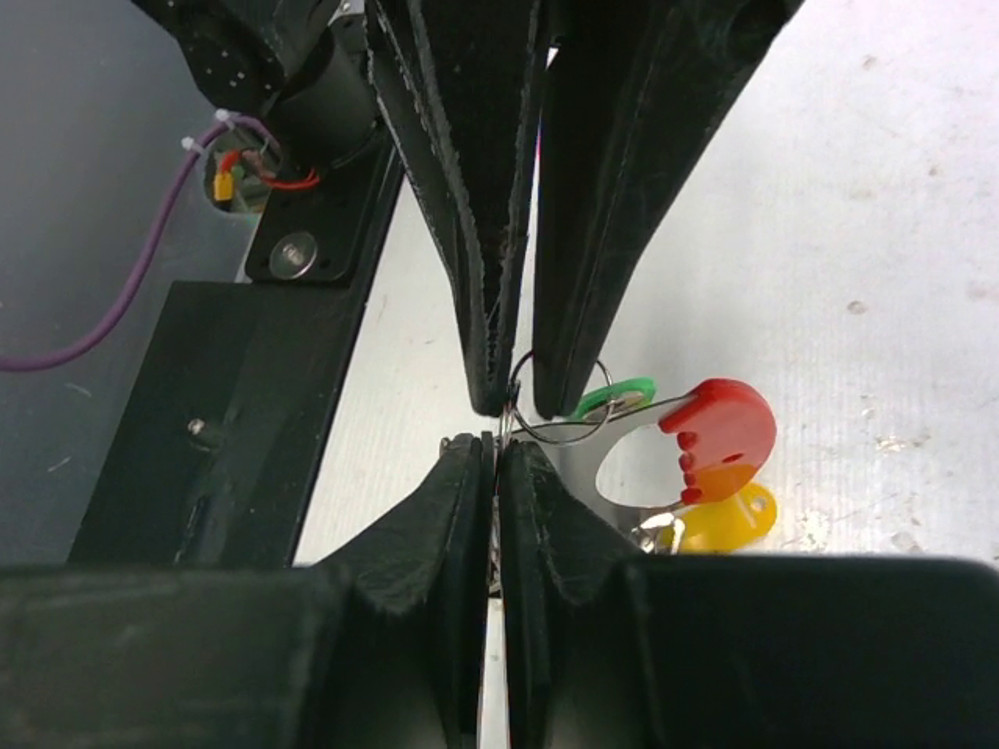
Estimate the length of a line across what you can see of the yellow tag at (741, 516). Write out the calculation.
Actual size ~ 4.2 cm
Edges: (679, 545), (776, 501)
Size in the image = sqrt((776 - 679)**2 + (545 - 501)**2) = 107 px
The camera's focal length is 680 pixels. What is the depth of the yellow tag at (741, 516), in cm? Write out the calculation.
Depth = focal length * actual size / size in the image = 680 * 4.2 / 107 = 26.7 cm
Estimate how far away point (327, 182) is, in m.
0.398
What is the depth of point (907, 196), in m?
0.304
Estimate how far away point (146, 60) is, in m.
0.509
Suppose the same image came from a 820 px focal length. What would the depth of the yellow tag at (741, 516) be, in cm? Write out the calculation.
Depth = focal length * actual size / size in the image = 820 * 4.2 / 107 = 32.2 cm
